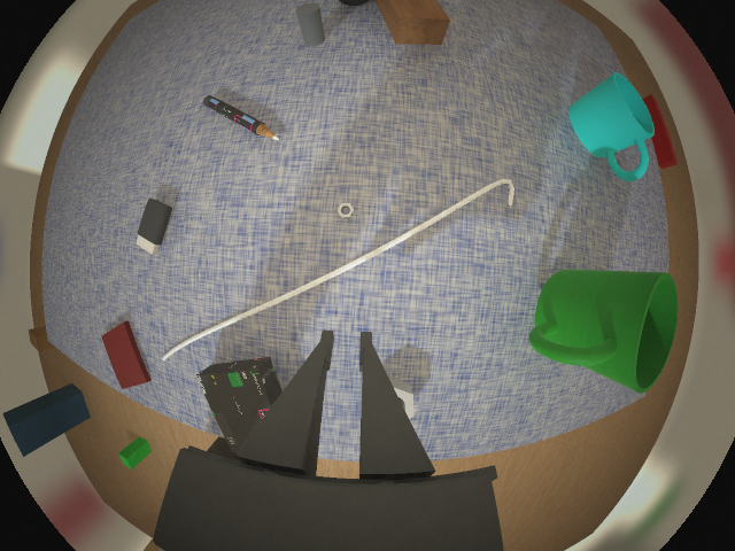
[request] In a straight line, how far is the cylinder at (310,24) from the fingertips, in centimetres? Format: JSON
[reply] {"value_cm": 25.2}
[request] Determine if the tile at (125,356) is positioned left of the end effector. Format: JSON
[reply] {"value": true}
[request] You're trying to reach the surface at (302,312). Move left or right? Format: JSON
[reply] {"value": "left"}
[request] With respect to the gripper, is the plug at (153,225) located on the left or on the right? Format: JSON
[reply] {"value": "left"}
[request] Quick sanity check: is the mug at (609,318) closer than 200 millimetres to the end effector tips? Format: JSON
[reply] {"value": true}
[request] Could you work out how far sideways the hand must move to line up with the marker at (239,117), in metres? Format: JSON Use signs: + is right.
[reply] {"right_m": -0.092}
